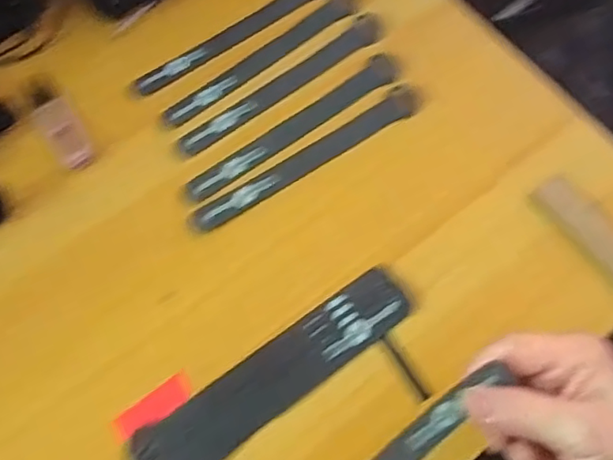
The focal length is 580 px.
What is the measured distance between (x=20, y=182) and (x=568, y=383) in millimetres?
395

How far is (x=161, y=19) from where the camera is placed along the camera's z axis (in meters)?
0.495

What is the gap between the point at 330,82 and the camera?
44.9 cm

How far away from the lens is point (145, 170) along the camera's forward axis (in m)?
0.444

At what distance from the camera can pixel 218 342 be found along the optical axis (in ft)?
1.366

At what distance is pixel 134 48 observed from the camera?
1.598ft

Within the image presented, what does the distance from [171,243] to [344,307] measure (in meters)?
0.136

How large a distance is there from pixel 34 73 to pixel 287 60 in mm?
215

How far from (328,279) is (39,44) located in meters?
0.318

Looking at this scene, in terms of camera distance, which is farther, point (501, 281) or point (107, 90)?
point (107, 90)

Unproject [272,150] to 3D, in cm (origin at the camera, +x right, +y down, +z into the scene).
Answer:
(-2.6, -6.3, 44.3)

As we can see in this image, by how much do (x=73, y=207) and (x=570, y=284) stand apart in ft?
1.192

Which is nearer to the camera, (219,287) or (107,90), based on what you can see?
(219,287)

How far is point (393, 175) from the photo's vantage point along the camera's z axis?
441mm

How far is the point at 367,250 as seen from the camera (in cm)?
43.5

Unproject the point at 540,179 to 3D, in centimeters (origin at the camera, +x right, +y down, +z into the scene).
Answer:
(17.4, -3.9, 43.0)

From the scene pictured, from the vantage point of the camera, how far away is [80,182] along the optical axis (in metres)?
0.444

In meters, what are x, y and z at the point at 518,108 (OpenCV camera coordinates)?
(0.166, -0.096, 0.445)

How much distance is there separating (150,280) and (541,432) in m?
0.267

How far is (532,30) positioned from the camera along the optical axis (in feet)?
3.761

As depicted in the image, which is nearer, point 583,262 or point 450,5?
point 583,262
